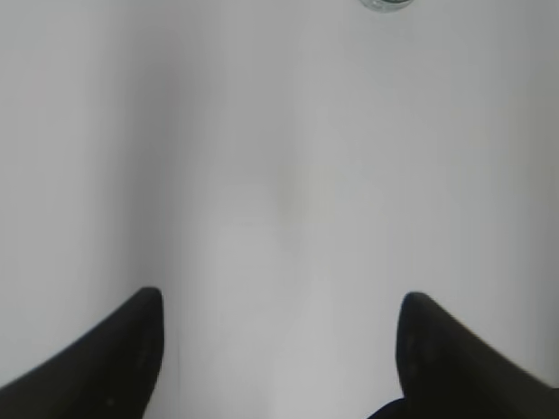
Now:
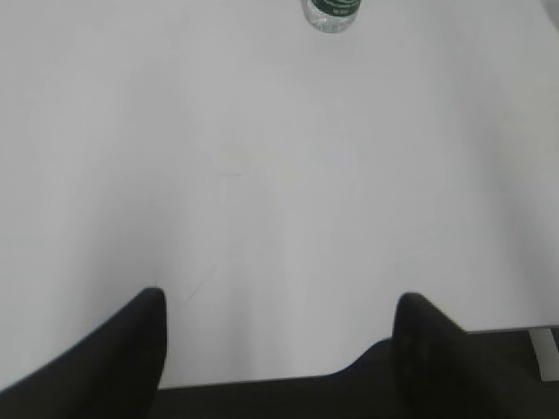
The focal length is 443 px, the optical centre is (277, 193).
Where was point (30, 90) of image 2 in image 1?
[23, 122]
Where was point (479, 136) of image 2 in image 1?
[538, 173]
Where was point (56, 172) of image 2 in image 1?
[67, 228]
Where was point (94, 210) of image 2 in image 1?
[111, 273]
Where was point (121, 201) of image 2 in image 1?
[137, 262]
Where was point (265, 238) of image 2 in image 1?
[284, 304]
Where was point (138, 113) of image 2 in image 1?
[146, 150]
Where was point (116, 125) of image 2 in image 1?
[124, 168]
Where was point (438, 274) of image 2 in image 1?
hidden
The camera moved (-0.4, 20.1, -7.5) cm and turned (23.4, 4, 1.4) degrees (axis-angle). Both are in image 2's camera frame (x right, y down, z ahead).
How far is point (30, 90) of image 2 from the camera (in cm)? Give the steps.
In image 1: (23, 122)
Lens distortion: small
Corrected for the turn = (23, 122) rotated by (-23.4, -4, -1.4) degrees = (-26, 314)
Disparity in y = 314 − 90 = 224 px
Pixels from centre = 314 − 193 = 121 px
Depth = (focal length × move down − pixels from centre × move ahead) / disparity = (443 × 20.1 − 121 × (-7.5)) / 224 = (8904.3 − (-907.5)) / 224 = 9811.8 / 224 = 43.8 cm
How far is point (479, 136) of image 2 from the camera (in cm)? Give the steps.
In image 1: (538, 173)
Lens distortion: small
Corrected for the turn = (538, 173) rotated by (-23.4, -4, -1.4) degrees = (514, 352)
Disparity in y = 352 − 136 = 216 px
Pixels from centre = 352 − 193 = 159 px
Depth = (focal length × move down − pixels from centre × move ahead) / disparity = (443 × 20.1 − 159 × (-7.5)) / 216 = (8904.3 − (-1192.5)) / 216 = 10096.8 / 216 = 46.7 cm
